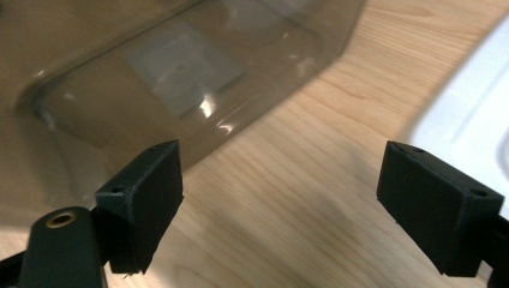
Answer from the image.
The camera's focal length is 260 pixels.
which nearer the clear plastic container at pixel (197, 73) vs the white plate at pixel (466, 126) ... The white plate
